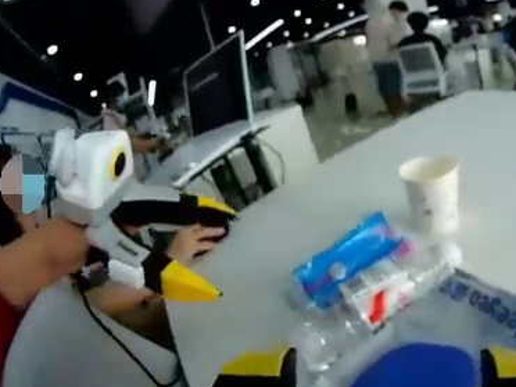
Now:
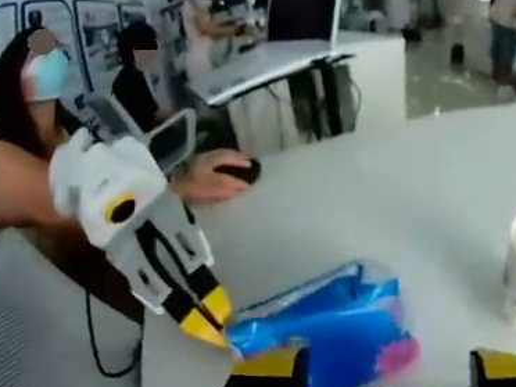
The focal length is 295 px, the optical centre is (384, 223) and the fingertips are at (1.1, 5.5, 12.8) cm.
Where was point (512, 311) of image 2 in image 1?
[425, 222]
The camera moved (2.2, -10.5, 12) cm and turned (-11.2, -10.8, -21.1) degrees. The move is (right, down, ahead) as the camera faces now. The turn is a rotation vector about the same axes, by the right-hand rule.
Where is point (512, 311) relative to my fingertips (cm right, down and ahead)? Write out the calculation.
In image 1: (425, 222)
Lens distortion: too large to triangulate
Depth: about 21.4 cm
Right of the camera: about 10.3 cm
Down from the camera: about 7.1 cm
Offset = (right, down, depth) - fingertips = (10.3, 7.1, 21.4) - (1.1, 5.5, 12.8) = (9.2, 1.6, 8.6) cm
Between the fingers? no
